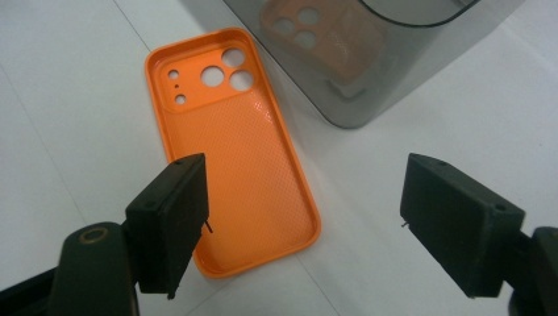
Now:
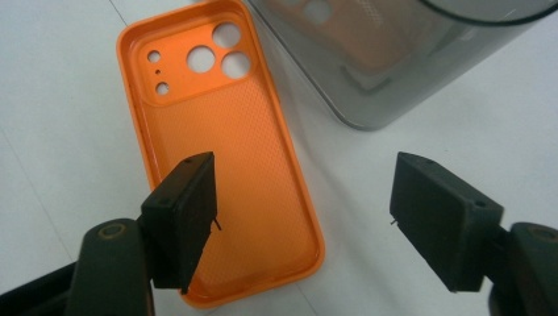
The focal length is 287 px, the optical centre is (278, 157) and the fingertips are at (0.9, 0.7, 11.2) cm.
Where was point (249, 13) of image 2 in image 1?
[252, 41]
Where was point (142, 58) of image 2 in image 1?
[164, 75]
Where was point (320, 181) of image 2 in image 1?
[314, 171]
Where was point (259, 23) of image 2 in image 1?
[260, 48]
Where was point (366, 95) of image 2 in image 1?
[347, 102]
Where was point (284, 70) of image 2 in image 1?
[281, 84]
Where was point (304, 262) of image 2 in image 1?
[303, 238]
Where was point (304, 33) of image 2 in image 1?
[297, 53]
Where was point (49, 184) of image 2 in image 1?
[79, 180]
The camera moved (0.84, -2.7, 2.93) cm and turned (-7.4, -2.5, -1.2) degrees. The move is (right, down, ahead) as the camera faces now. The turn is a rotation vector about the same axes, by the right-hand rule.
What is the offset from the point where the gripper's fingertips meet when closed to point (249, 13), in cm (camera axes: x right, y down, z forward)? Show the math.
Same point in image 1: (252, 41)
Lens distortion: small
With the camera's turn undone = (252, 41) rotated by (7.4, 2.5, 1.2) degrees = (266, -5)
Parallax in y = -5 − 13 = -18 px
Pixels from centre = -5 − 157 = -162 px
Depth = (focal length × move down − pixels from centre × move ahead) / parallax = (287 × (-2.7) − (-162) × 2.93) / (-18) = (-774.9 − (-474.66)) / (-18) = -300.24 / (-18) = 16.7 cm
Right of the camera = (x − centre x) × depth / focal length = (249 − 278) × 16.7 / 287 = -1.7 cm
Down from the camera = (y − centre y) × depth / focal length = (13 − 157) × 16.7 / 287 = -8.4 cm
From the fingertips = (right, down, depth) − fingertips = (-1.7, -8.4, 16.7) − (0.9, 0.7, 11.2) = (-2.6, -9.1, 5.5) cm
Between the fingers? no
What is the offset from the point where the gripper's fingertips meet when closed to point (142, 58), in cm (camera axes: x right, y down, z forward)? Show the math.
Same point in image 1: (164, 75)
Lens distortion: small
With the camera's turn undone = (164, 75) rotated by (7.4, 2.5, 1.2) degrees = (175, 33)
Parallax in x = 175 − 142 = 33 px
Pixels from centre = 175 − 278 = -103 px
Depth = (focal length × move right − pixels from centre × move ahead) / parallax = (287 × 0.84 − (-103) × 2.93) / 33 = (241.08 − (-301.79)) / 33 = 542.87 / 33 = 16.5 cm
Right of the camera = (x − centre x) × depth / focal length = (142 − 278) × 16.5 / 287 = -7.8 cm
Down from the camera = (y − centre y) × depth / focal length = (58 − 157) × 16.5 / 287 = -5.7 cm
From the fingertips = (right, down, depth) − fingertips = (-7.8, -5.7, 16.5) − (0.9, 0.7, 11.2) = (-8.7, -6.4, 5.3) cm
Between the fingers? no
